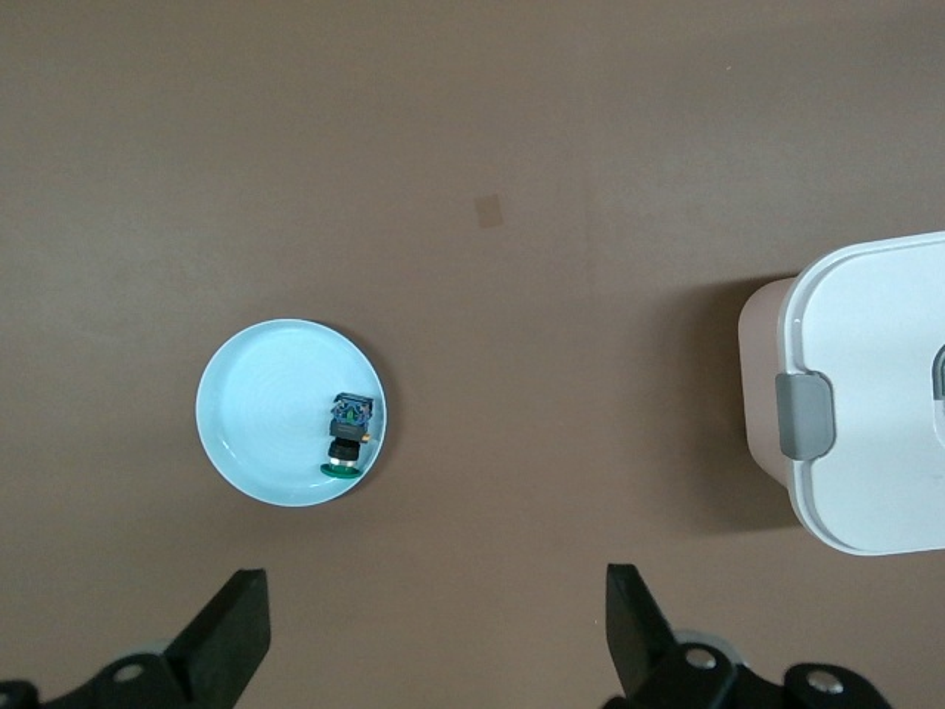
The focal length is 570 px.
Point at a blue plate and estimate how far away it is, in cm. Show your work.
Position in the image: (270, 384)
Edge pixels: (197, 412), (386, 412)
Apparent size = 386 − 197 = 189 px
Physical size ≈ 18.3 cm
Depth = focal length × physical size / apparent size = 570 × 18.3 / 189 = 55.2 cm
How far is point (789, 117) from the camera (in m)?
0.54
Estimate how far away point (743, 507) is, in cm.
57.9
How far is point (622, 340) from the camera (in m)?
0.56
